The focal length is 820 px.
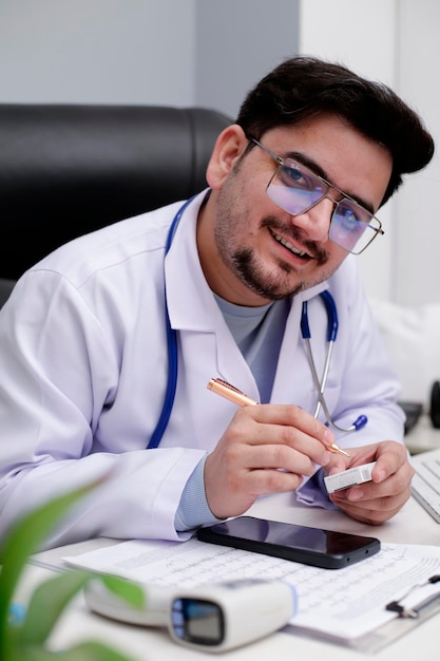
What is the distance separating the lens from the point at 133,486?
3.28 feet

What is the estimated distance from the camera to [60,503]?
0.30m

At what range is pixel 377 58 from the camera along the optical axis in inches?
107

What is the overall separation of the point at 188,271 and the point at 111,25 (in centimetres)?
139

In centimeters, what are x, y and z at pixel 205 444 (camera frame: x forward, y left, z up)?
(125, 2, -17)

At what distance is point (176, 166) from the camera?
158cm

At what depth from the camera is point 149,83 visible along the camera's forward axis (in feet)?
8.23

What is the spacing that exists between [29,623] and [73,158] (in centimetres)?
126

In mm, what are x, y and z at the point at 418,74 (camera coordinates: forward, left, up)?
(2777, -673, 868)

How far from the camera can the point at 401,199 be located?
2.84m

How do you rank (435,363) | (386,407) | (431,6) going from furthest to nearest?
(431,6) → (435,363) → (386,407)

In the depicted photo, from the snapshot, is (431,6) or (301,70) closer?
(301,70)

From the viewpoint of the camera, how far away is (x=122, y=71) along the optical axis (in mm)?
2428

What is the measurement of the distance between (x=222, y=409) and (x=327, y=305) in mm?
321

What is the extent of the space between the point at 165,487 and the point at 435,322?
4.47ft

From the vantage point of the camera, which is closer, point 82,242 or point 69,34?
point 82,242

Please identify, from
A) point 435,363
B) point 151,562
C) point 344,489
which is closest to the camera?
point 151,562

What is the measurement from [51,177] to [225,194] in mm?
353

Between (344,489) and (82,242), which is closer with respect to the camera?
(344,489)

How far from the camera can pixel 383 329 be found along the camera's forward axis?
2.19m

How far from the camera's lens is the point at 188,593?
2.02 feet

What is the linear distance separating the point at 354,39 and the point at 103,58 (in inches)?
32.6

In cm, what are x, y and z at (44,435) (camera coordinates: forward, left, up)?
(108, 23, -14)
